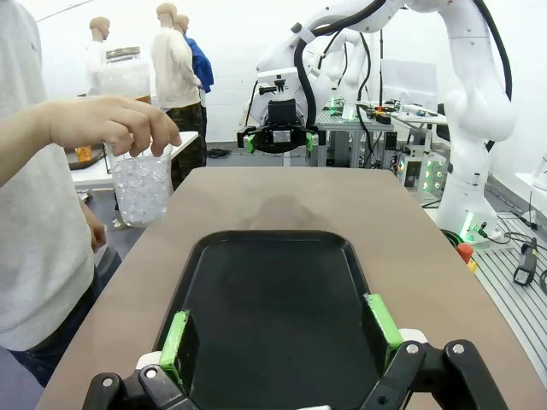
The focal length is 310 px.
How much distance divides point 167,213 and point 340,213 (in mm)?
355

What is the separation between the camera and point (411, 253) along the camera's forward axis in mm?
490

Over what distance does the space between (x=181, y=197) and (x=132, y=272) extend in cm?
26.9

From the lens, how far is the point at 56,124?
0.27 meters

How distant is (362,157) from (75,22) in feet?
12.63

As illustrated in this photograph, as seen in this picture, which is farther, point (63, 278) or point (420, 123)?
point (420, 123)

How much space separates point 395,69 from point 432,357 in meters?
2.38

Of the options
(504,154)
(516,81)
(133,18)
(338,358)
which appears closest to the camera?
(338,358)

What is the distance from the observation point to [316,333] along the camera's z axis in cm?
35.3

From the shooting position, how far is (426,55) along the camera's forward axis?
2.98m

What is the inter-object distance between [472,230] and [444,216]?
8.8cm

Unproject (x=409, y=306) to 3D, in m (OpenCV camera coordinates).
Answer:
(0.174, 0.114, 0.386)

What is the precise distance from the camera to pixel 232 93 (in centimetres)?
344.8

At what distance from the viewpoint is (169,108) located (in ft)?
6.62

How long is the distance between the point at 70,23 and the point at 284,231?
428.6 centimetres

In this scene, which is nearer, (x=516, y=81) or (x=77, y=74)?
(x=516, y=81)

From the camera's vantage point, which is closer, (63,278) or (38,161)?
(38,161)

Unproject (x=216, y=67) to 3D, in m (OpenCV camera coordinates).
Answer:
(-0.774, -1.830, 3.284)

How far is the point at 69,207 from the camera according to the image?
424mm

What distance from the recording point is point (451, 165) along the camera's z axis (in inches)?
28.00

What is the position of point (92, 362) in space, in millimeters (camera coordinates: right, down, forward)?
(-226, 168, 293)

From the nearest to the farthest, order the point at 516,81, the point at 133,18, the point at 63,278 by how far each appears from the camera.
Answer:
the point at 63,278, the point at 516,81, the point at 133,18

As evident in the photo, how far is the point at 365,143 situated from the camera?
2252 millimetres
